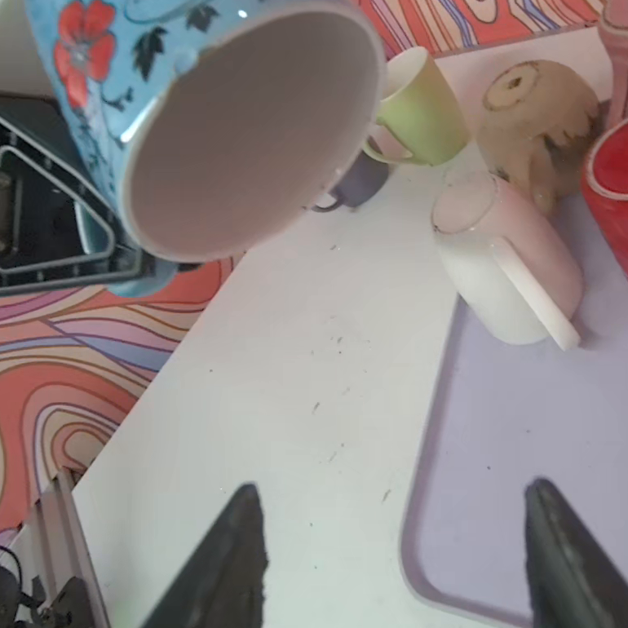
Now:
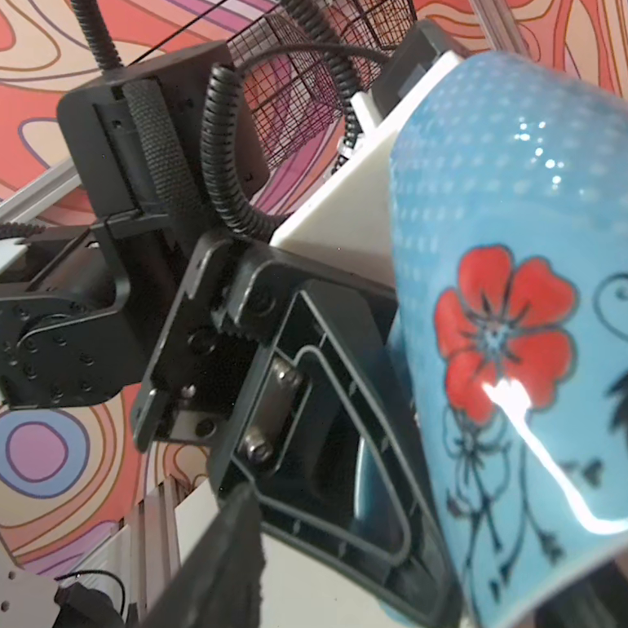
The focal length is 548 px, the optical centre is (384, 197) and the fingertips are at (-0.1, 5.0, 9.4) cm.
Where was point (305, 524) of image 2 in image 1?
[45, 270]
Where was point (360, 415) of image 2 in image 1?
[60, 178]
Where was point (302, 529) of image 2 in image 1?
[45, 274]
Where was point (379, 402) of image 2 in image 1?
[70, 163]
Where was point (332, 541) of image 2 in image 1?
[67, 268]
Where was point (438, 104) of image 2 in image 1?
out of view
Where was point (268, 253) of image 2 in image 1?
out of view
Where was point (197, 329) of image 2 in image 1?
out of view
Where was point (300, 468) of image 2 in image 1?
[40, 245]
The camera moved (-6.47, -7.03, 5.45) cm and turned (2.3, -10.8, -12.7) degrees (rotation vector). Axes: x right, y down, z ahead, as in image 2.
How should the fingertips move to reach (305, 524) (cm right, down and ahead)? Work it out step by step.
In image 1: (45, 270)
Lens distortion: small
Corrected for the turn = (45, 270) rotated by (-2.3, 10.8, 12.7) degrees = (164, 226)
Disparity in y = 226 - 524 = -298 px
Pixels from centre = 226 - 197 = 29 px
Depth = (focal length × move down - pixels from centre × move ahead) / disparity = (548 × (-7.03) - 29 × 5.45) / (-298) = (-3852.44 - 158.05) / (-298) = -4010.49 / (-298) = 13.5 cm
Right of the camera ≈ -1.9 cm
Down from the camera ≈ 7.6 cm
Offset = (right, down, depth) - fingertips = (-1.9, 7.6, 13.5) - (-0.1, 5.0, 9.4) = (-1.8, 2.6, 4.1) cm
If I closed now, would that point be between the fingertips? no
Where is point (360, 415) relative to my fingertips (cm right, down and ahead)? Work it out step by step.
In image 1: (60, 178)
Lens distortion: small
Corrected for the turn = (60, 178) rotated by (-2.3, 10.8, 12.7) degrees = (195, 147)
Disparity in y = 147 - 415 = -268 px
Pixels from centre = 147 - 197 = -50 px
Depth = (focal length × move down - pixels from centre × move ahead) / disparity = (548 × (-7.03) - (-50) × 5.45) / (-268) = (-3852.44 - (-272.5)) / (-268) = -3579.94 / (-268) = 13.4 cm
Right of the camera ≈ -0.6 cm
Down from the camera ≈ 5.0 cm
Offset = (right, down, depth) - fingertips = (-0.6, 5.0, 13.4) - (-0.1, 5.0, 9.4) = (-0.5, 0.0, 4.0) cm
If I closed now, would that point be between the fingertips? no
